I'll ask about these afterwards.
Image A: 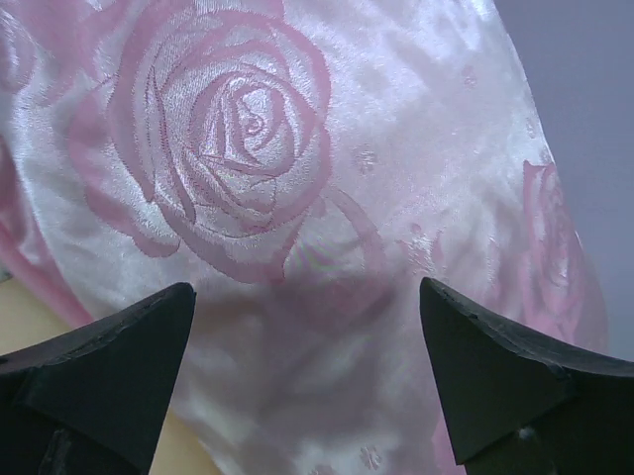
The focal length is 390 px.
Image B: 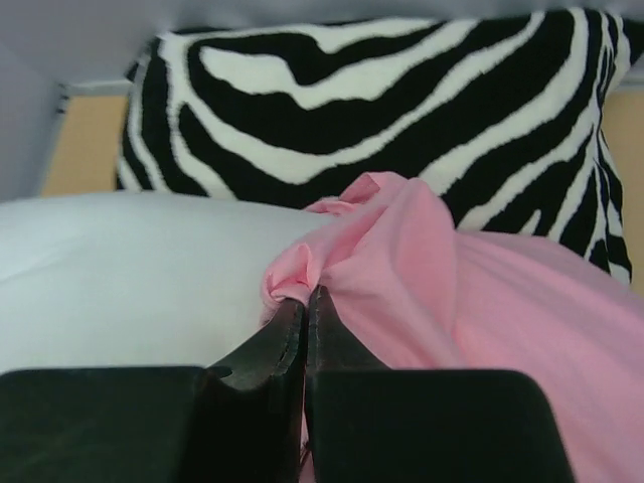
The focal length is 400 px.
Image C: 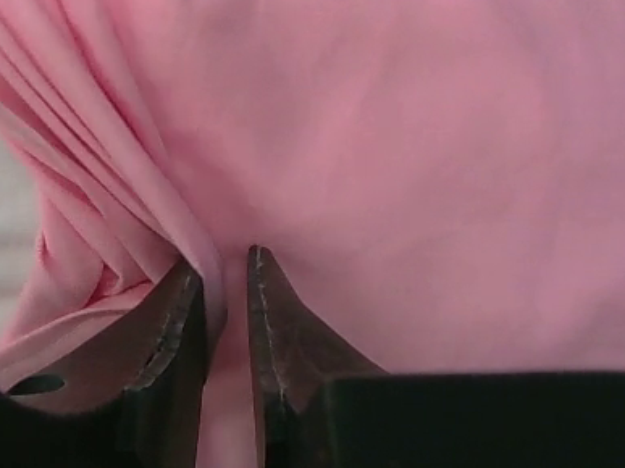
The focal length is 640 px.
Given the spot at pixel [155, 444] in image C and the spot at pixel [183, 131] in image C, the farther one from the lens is the spot at pixel [183, 131] in image C.
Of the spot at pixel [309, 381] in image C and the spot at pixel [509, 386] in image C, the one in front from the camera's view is the spot at pixel [509, 386] in image C.
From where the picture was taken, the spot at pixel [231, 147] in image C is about 7in away.
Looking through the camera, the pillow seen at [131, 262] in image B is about 10in away.
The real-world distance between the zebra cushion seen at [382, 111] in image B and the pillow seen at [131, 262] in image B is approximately 11in.
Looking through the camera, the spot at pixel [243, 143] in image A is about 5in away.
